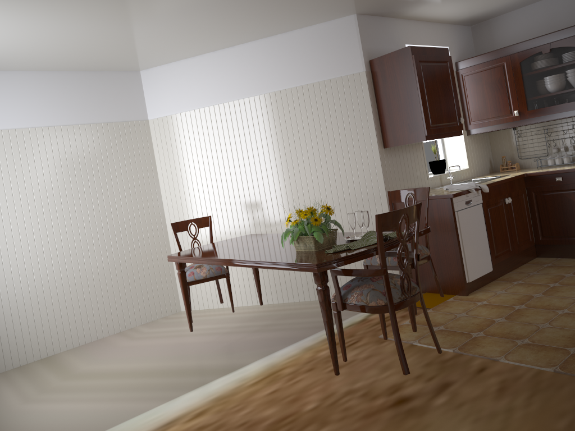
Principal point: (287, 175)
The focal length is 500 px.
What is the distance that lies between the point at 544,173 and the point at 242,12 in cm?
301

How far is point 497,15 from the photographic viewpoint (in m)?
5.19

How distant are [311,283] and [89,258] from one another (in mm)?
2027

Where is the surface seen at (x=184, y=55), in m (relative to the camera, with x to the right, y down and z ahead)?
(-0.98, -1.14, 4.70)

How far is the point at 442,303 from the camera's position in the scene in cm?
380

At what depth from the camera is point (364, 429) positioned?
2234mm

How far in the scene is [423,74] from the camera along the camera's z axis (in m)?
4.04

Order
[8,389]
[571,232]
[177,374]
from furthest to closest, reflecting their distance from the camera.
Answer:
[571,232] → [8,389] → [177,374]

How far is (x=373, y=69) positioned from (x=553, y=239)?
228cm

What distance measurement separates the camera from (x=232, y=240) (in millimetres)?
3734

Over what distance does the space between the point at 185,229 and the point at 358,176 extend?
1555mm

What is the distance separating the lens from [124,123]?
4.82 metres

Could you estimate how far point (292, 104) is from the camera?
4500mm

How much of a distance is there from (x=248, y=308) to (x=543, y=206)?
114 inches

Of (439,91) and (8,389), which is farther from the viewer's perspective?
(439,91)

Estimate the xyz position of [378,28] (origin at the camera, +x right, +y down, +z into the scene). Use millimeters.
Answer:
(814, -1320, 4457)

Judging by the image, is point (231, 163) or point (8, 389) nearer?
point (8, 389)

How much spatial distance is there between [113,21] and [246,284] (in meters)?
2.60

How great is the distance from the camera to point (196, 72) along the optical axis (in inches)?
189

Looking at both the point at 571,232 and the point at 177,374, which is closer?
the point at 177,374

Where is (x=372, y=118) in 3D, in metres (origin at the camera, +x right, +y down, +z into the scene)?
(0.73, -0.50, 4.28)

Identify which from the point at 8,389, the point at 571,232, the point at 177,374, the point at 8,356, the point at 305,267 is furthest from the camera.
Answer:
the point at 571,232

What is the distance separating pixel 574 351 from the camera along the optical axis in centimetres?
264
